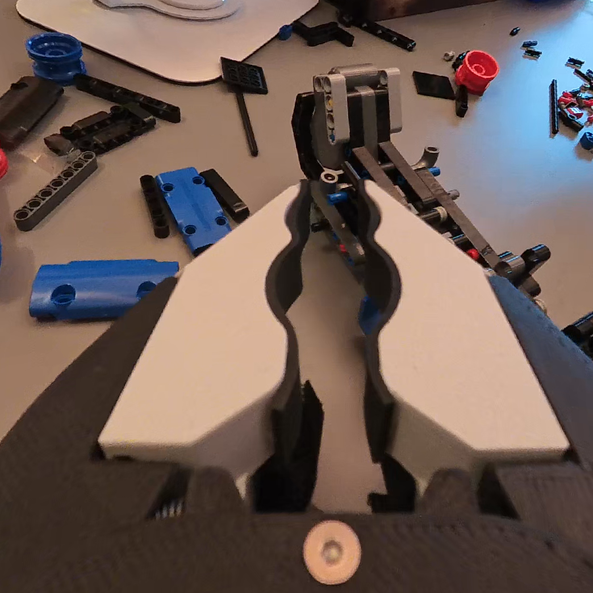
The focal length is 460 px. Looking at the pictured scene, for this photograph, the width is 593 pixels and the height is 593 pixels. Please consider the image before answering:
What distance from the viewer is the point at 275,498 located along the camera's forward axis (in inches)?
6.90

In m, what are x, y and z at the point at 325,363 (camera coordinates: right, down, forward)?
(0.015, 0.027, 0.208)

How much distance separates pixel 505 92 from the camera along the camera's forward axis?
0.373 m

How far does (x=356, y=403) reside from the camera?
200 millimetres

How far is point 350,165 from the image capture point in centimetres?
18.8

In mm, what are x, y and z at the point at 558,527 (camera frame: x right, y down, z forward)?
(32, 27, 57)

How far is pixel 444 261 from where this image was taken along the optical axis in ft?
0.315

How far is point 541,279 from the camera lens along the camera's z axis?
0.827ft

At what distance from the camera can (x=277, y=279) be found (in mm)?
98

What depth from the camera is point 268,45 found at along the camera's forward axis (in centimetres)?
35.7

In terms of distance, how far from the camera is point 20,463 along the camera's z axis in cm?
6.9

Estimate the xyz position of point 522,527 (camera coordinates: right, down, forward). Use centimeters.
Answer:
(2.6, 2.5, 5.3)
